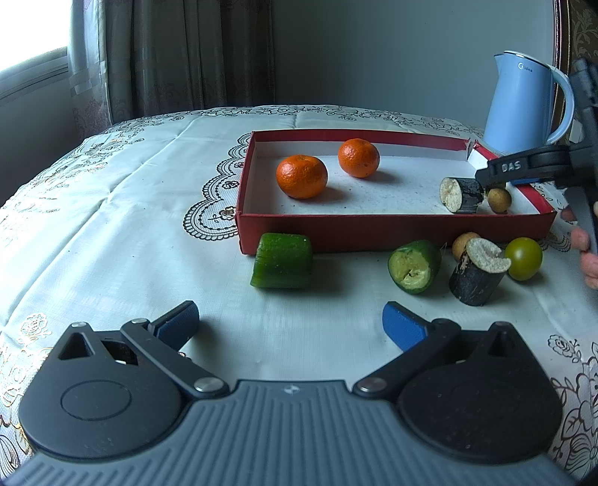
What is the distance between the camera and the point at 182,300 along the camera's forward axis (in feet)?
0.521

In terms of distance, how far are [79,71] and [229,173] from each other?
2.295 feet

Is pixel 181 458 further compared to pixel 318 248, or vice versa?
pixel 318 248

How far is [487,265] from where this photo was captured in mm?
138

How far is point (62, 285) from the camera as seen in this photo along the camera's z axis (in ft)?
0.520

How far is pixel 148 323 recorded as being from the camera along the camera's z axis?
3.80 inches

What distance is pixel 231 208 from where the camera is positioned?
0.242 meters

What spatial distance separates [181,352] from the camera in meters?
0.126

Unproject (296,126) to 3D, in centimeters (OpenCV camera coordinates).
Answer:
(0.8, -18.7, 44.6)

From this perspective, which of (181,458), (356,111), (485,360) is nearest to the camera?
(181,458)

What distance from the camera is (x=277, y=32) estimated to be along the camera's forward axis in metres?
1.043

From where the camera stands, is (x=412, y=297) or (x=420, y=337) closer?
(x=420, y=337)

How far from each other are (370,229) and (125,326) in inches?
5.89

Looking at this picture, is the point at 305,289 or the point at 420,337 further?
the point at 305,289

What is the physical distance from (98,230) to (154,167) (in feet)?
0.438

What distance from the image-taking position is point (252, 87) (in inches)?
44.70

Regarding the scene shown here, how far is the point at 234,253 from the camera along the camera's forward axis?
19.5cm

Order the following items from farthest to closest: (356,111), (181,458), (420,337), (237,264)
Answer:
(356,111), (237,264), (420,337), (181,458)

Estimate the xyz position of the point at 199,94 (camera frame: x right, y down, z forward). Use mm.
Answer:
(-316, -489, 830)

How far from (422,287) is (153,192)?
0.263m

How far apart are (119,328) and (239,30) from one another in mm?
1223

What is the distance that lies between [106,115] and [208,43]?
1.451 feet

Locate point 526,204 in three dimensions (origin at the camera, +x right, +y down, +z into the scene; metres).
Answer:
(0.269, -0.038, 0.233)
